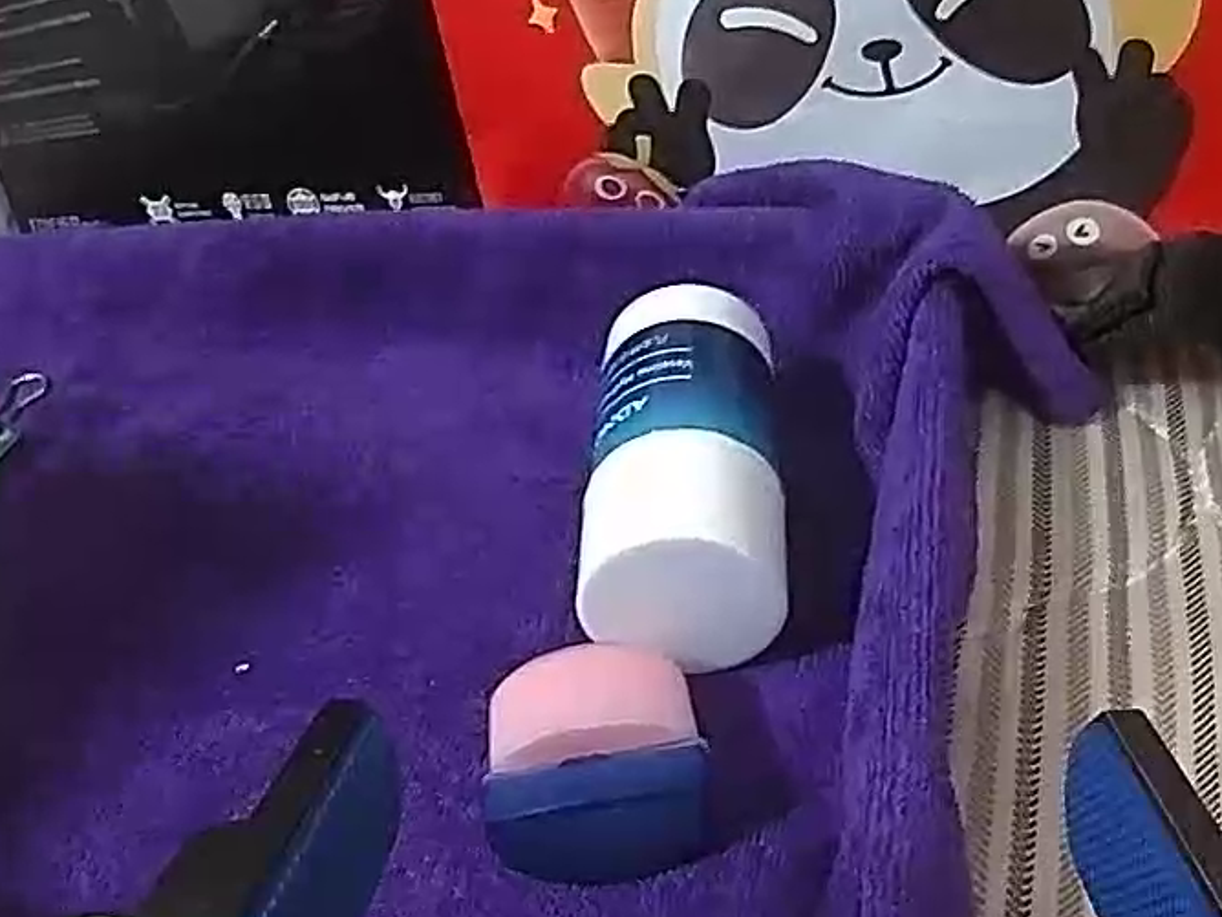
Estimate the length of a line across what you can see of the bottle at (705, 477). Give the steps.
Actual span ≈ 3.3 cm
Opposite edges: (589, 477), (778, 477)
Span in pixels = 778 - 589 = 189 px
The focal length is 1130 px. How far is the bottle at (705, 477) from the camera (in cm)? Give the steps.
Depth = focal length * actual span / span in pixels = 1130 * 3.3 / 189 = 19.7 cm
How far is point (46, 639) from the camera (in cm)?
21.8
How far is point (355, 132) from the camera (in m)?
0.315
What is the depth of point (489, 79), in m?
0.277
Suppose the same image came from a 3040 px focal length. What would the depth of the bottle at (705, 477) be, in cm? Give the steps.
Depth = focal length * actual span / span in pixels = 3040 * 3.3 / 189 = 53.1 cm
